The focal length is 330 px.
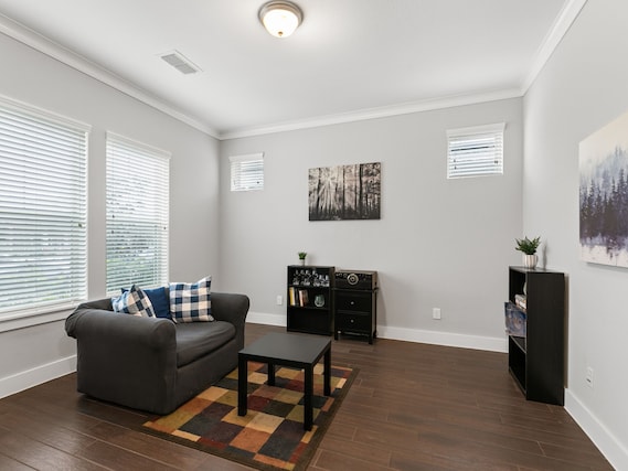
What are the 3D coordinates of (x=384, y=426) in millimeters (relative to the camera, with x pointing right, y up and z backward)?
(477, -1304, -2254)

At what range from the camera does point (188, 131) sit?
4.53 m

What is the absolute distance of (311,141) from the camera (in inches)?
184

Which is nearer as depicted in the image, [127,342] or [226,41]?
[127,342]

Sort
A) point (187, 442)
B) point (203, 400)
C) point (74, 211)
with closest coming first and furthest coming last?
point (187, 442) → point (203, 400) → point (74, 211)

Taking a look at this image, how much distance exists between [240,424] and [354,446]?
0.78m

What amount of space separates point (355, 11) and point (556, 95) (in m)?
1.79

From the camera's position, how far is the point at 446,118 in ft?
13.3

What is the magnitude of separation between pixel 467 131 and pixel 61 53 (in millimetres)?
4269

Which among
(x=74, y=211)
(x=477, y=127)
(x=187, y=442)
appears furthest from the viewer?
(x=477, y=127)

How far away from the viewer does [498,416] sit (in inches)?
95.8

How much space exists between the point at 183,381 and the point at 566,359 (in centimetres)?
293

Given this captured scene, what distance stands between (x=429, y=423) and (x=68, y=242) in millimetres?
3423

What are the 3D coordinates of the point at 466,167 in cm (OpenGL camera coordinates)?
(181, 82, -400)

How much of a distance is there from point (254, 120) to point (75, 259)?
9.55ft

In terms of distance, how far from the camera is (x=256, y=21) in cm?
256

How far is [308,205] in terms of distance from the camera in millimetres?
4689

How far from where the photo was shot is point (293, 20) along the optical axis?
8.04ft

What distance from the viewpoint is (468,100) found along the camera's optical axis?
3.96 meters

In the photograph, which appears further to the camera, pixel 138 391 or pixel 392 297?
pixel 392 297

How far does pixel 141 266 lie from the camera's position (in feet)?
12.5

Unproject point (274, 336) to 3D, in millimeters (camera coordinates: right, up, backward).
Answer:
(-344, -865, -2766)

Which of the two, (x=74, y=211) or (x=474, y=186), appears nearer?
(x=74, y=211)
